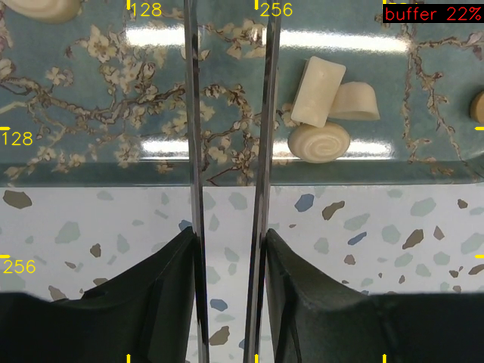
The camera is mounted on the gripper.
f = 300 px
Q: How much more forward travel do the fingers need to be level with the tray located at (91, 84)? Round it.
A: around 8 centimeters
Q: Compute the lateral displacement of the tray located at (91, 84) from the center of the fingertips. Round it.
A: 8 centimeters to the left
